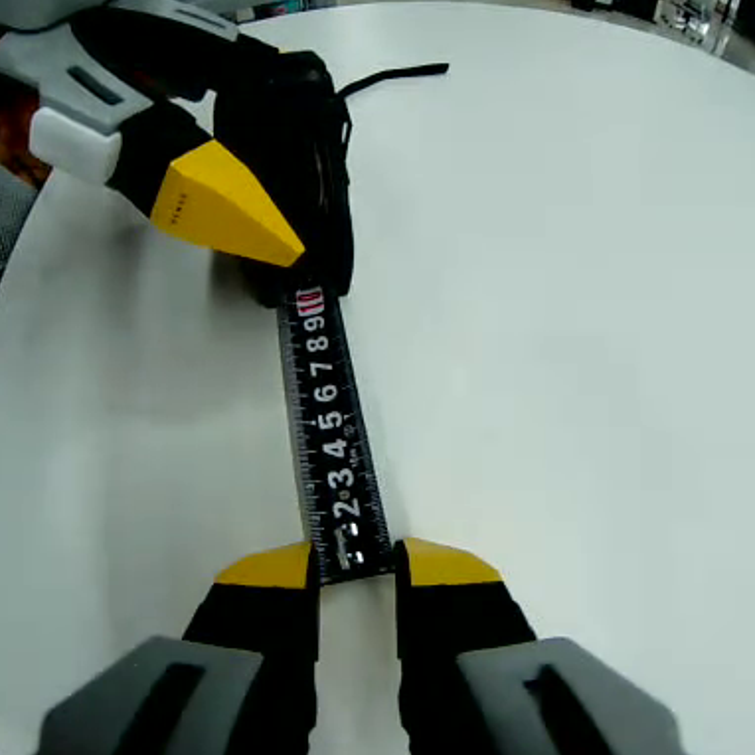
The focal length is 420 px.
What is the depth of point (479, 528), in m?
0.126
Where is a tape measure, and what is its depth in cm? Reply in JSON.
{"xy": [344, 520], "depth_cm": 11.4}
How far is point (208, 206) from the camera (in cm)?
11.1
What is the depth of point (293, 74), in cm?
12.0
